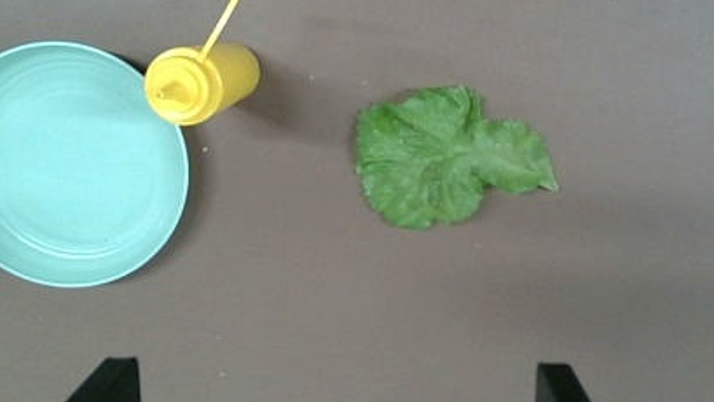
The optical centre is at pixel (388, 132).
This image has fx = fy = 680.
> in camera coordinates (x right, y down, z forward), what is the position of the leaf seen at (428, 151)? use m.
(0.033, 0.015, 0.551)
